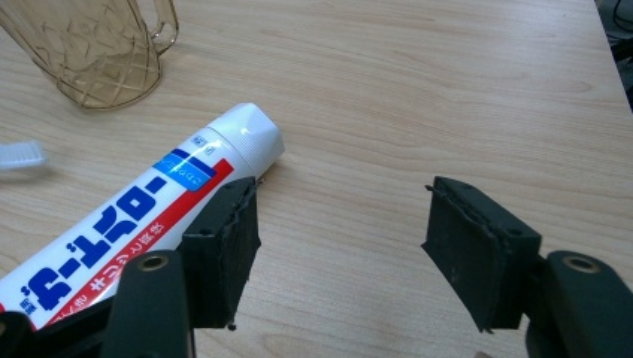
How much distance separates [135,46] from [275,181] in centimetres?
13.5

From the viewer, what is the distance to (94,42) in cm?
19.7

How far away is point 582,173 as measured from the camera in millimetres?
185

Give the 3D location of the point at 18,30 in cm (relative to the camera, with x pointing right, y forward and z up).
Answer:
(-16.7, 18.2, 8.3)

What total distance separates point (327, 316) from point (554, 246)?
0.386ft

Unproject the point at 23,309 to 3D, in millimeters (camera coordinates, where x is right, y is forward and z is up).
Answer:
(-119, 132, -53)

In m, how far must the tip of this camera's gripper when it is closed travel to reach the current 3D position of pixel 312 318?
0.064

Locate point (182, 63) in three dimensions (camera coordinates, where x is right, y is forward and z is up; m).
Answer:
(-0.106, 0.257, 0.092)

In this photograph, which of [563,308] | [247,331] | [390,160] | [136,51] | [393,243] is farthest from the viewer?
[136,51]

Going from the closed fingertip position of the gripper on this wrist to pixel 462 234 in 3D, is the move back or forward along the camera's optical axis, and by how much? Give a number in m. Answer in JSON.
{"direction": "back", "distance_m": 0.029}

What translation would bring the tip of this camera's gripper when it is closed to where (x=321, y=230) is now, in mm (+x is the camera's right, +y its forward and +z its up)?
(-6, 56, -20)

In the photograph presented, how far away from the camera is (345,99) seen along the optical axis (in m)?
0.226

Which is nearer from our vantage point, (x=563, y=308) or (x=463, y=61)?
(x=563, y=308)

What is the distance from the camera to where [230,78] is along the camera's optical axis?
244 millimetres

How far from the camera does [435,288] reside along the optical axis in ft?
0.491

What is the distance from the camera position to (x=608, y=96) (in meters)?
0.221

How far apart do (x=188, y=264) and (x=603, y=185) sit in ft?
0.715

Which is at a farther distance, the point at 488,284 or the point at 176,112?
the point at 176,112

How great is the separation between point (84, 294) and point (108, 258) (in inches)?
0.61

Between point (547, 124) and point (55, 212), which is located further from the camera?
point (547, 124)

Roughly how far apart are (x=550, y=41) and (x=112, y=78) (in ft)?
1.087

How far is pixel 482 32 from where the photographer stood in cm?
27.1

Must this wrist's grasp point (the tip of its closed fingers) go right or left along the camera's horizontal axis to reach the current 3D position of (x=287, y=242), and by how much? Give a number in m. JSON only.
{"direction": "left", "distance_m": 0.023}

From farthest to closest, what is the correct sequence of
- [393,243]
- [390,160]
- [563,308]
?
[390,160]
[393,243]
[563,308]

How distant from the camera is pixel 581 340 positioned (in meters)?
0.049

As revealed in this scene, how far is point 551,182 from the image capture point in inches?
7.15

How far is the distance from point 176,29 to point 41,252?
0.621 feet
